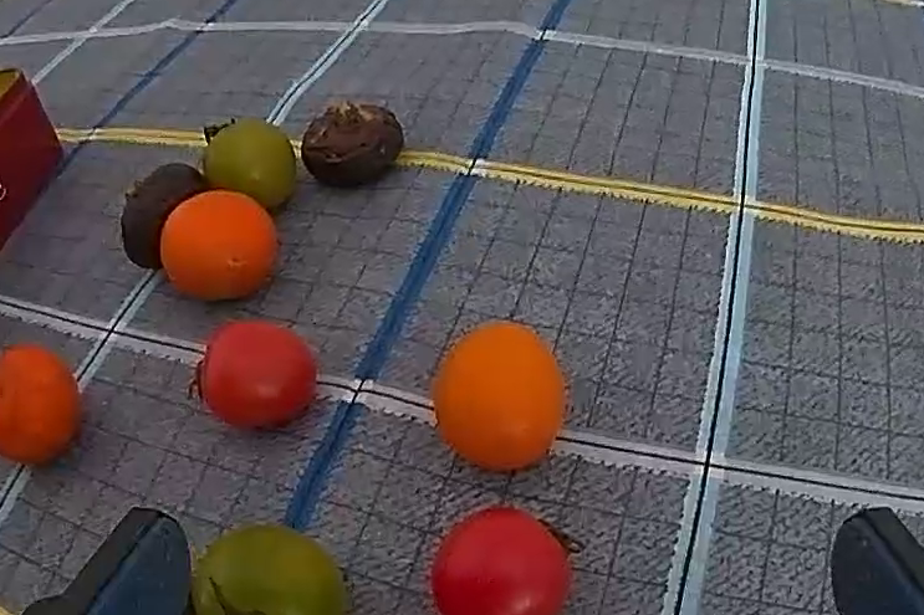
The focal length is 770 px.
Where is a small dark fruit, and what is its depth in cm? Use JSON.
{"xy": [352, 142], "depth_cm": 28.1}
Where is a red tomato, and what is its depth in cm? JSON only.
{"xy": [498, 568], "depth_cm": 16.0}
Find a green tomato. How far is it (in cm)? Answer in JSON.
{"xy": [269, 596], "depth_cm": 15.1}
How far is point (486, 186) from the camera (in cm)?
28.6
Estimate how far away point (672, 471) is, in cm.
20.0
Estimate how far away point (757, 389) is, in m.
0.22
